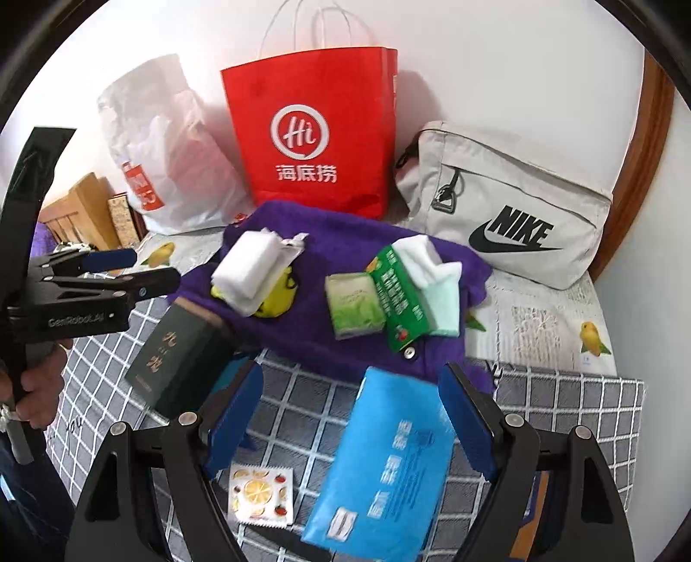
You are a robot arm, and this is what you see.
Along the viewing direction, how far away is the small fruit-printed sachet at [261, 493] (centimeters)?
Roughly 18.6 centimeters from the viewpoint.

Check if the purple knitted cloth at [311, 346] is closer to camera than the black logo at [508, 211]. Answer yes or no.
yes

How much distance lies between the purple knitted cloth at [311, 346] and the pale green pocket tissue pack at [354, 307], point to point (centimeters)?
I get 6.7 centimeters.

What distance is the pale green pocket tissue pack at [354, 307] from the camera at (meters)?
The pale green pocket tissue pack at [354, 307] sits about 0.288 meters away.

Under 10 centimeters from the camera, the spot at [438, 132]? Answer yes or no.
no

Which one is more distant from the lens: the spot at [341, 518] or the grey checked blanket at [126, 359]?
That would be the grey checked blanket at [126, 359].

